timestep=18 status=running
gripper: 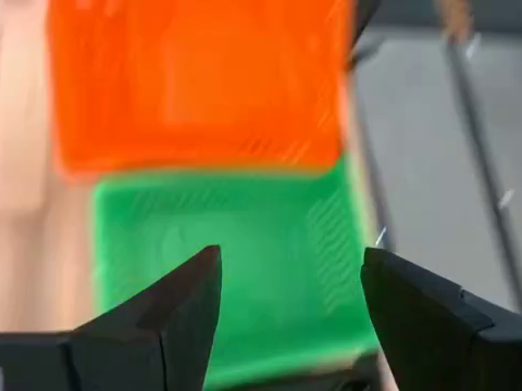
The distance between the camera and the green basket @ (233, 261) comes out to 0.26 m.
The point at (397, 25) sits 1.46 m from the camera.
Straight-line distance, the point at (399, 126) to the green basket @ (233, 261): 1.22 m.
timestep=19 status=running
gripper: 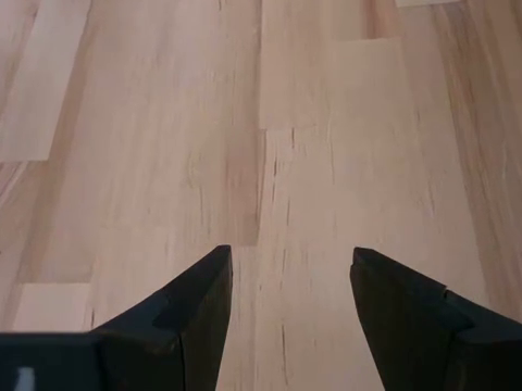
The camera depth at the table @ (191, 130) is 0.22 m.
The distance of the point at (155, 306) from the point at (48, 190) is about 0.19 m.
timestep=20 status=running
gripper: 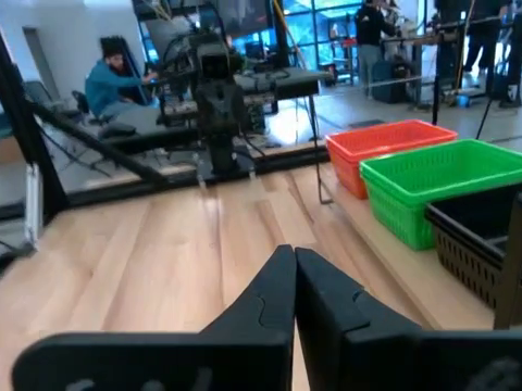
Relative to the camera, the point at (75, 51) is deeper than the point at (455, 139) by 3.59 m.
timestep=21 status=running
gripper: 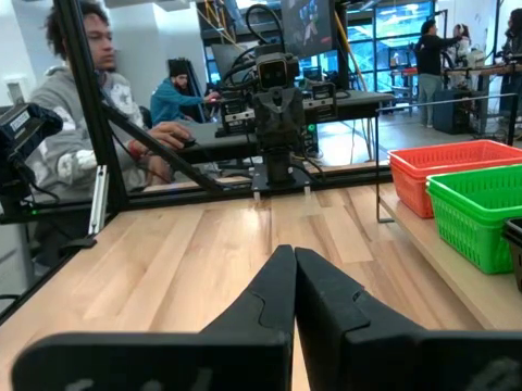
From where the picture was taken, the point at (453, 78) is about 4.03 m away.
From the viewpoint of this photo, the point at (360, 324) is 0.06 m away.
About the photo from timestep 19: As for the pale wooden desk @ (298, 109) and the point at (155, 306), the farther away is the pale wooden desk @ (298, 109).
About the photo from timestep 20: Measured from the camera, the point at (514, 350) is 0.03 m away.
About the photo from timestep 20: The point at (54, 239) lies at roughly 0.62 m from the camera.
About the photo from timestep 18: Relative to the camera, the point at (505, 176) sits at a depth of 1.34 m.
